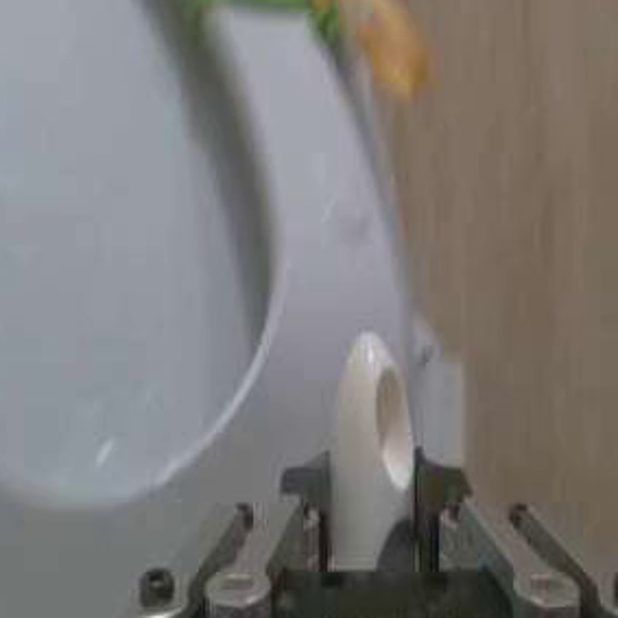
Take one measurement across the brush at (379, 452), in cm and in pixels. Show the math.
Physical size ≈ 2.2 cm
Opposite edges: (330, 451), (413, 453)
Size in pixels = sqrt((413 - 330)^2 + (453 - 451)^2) = 83 px
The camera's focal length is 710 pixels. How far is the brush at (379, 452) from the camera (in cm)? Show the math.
Distance from the camera = focal length * physical size / size in pixels = 710 * 2.2 / 83 = 18.8 cm
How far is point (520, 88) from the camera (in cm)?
76.7
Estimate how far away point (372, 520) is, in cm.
18.1
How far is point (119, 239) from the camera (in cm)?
41.1
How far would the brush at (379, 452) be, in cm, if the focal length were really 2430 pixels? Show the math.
Distance from the camera = focal length * physical size / size in pixels = 2430 * 2.2 / 83 = 64.4 cm
